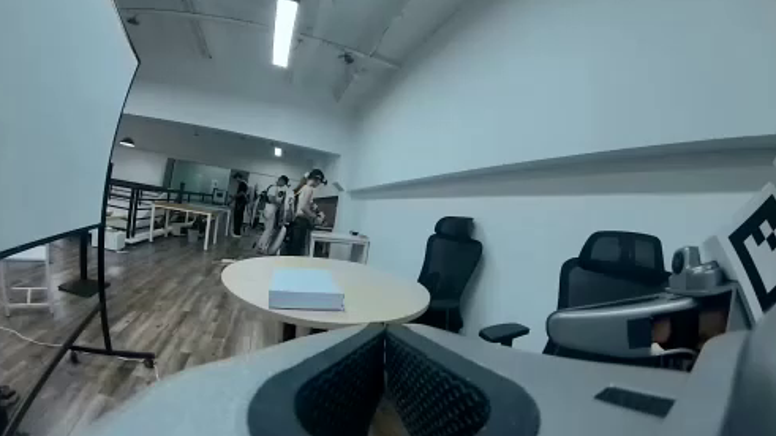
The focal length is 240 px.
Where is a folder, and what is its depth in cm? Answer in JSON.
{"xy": [307, 297], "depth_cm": 72.2}
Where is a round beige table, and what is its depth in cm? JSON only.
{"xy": [389, 300], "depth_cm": 94.8}
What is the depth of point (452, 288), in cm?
149.2
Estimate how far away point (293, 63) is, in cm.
328.8
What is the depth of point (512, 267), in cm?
128.0
